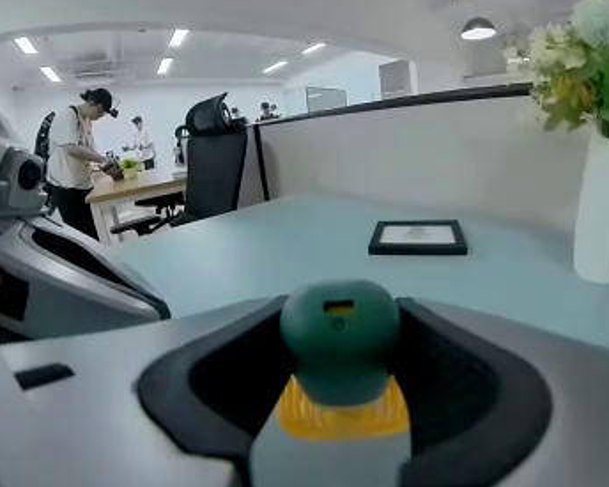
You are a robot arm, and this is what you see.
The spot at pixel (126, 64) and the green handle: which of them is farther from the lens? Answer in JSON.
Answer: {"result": "spot at pixel (126, 64)"}
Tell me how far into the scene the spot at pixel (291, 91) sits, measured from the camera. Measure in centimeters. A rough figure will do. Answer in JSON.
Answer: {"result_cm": 486}
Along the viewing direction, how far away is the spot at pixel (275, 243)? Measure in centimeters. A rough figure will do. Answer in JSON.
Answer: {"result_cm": 51}
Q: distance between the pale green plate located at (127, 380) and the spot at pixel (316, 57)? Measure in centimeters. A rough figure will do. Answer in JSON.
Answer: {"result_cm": null}
